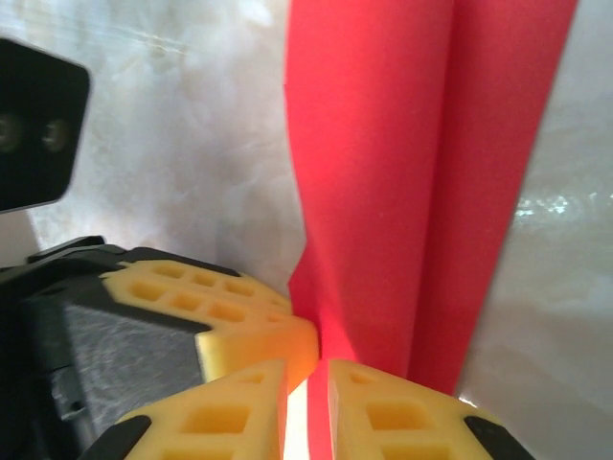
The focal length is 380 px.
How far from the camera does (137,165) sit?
0.20 meters

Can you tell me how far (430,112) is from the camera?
0.281ft

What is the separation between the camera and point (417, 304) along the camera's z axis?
0.311ft

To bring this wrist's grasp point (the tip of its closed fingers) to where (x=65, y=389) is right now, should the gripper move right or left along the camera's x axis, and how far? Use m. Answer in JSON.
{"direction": "left", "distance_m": 0.062}

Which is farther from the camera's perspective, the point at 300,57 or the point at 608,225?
the point at 300,57

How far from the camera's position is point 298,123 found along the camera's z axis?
0.365 feet

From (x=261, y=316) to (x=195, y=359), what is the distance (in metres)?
0.03

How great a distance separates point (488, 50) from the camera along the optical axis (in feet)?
0.25

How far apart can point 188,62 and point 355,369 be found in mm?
135

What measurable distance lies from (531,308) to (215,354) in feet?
0.24

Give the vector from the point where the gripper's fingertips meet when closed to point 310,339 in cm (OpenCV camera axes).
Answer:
(0.1, -0.3, 2.0)

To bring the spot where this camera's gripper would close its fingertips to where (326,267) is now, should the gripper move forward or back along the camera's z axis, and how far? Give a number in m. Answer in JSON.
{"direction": "forward", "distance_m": 0.018}

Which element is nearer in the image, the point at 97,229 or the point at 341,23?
the point at 341,23

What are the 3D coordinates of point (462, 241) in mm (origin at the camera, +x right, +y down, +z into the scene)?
(35, 2, 85)

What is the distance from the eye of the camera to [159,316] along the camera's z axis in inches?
3.80

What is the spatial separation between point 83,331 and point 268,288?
0.191 feet

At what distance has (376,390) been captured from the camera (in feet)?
0.24

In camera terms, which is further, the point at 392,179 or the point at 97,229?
the point at 97,229

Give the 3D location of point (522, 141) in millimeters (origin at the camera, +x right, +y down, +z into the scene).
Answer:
(43, -19, 75)

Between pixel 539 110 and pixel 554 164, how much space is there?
0.01m

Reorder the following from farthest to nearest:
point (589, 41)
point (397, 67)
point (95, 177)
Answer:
point (95, 177), point (397, 67), point (589, 41)

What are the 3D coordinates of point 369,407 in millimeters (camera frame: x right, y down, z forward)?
(11, 32, 69)

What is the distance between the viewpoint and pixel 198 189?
0.16 metres

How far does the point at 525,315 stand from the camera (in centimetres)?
8.0

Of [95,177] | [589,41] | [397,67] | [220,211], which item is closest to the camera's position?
[589,41]

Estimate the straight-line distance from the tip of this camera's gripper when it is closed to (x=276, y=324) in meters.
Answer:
0.02

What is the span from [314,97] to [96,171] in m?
0.19
